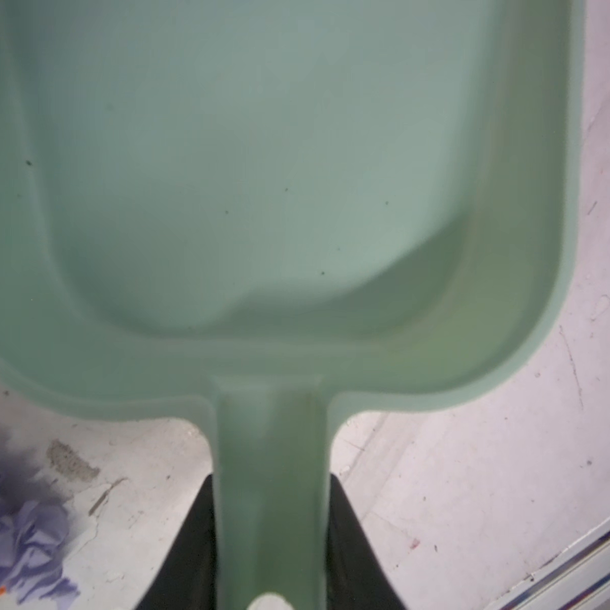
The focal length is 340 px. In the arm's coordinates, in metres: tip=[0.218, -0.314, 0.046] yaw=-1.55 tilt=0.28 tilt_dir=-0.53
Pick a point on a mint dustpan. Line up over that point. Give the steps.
Mint dustpan: pixel (249, 204)
Going straight down, the gripper lands at: (270, 499)
Offset right in the image ~ -0.002 m
Offset up in the image ~ 0.073 m
Image right, in the arm's axes = (cos(yaw), sin(yaw)) = (cos(-1.55), sin(-1.55)) = (0.021, -1.000)
Image up, in the arm's axes = (-sin(yaw), cos(yaw)) = (1.000, 0.021)
Move = offset right * image right + offset up * image up = -0.002 * (0.021, -1.000) + 0.073 * (1.000, 0.021) = (0.073, 0.004) m
New position = tip + move = (0.218, -0.314) + (0.073, 0.004) = (0.291, -0.310) m
Distance to move = sqrt(0.073**2 + 0.004**2) = 0.073 m
Lined up to begin with (within 0.02 m)? 0.073 >= 0.02, so no
